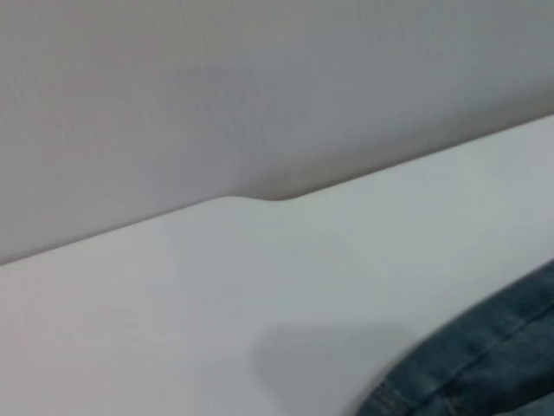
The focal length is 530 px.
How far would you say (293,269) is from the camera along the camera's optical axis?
372 mm

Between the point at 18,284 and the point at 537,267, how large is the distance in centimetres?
36.3

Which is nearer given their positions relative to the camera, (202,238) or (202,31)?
(202,31)

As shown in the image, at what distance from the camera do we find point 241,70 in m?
0.334

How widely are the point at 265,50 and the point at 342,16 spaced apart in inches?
2.04

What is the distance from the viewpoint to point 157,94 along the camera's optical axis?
32.7 cm

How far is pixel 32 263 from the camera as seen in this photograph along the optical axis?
1.307ft

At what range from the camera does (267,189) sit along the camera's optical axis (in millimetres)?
432

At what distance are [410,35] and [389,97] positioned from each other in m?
0.052

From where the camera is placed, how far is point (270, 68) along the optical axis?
341 mm

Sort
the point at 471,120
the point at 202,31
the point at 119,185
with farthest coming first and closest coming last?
the point at 471,120
the point at 119,185
the point at 202,31

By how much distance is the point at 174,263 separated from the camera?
0.385 metres

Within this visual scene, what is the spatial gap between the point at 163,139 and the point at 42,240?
12.5cm

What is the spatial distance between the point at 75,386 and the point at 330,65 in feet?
0.870

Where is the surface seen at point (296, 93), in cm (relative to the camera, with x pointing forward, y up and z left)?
(36.5, 8.1, -1.7)

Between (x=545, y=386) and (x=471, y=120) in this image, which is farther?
(x=471, y=120)

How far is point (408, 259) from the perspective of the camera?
36.8 centimetres

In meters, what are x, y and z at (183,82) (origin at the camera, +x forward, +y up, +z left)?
(0.326, 0.079, 0.054)

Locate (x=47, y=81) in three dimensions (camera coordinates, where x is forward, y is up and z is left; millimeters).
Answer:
(297, 72, 125)

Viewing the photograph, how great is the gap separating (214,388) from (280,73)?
0.670ft

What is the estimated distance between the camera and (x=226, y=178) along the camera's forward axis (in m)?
0.407

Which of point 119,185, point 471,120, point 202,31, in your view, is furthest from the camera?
point 471,120
